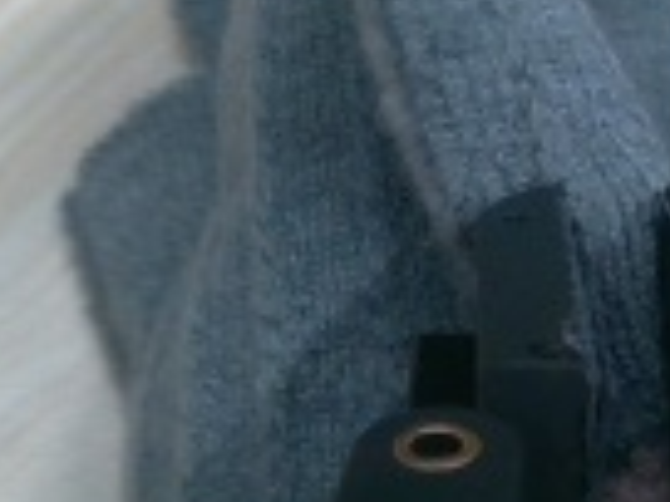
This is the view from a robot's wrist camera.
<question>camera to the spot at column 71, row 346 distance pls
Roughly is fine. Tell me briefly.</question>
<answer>16 centimeters or so.</answer>
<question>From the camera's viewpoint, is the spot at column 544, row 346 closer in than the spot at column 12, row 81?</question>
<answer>yes</answer>
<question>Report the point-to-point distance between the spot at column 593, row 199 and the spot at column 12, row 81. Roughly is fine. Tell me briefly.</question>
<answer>About 12 centimeters.</answer>
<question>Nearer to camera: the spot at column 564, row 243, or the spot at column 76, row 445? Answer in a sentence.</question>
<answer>It looks like the spot at column 564, row 243 is nearer.</answer>
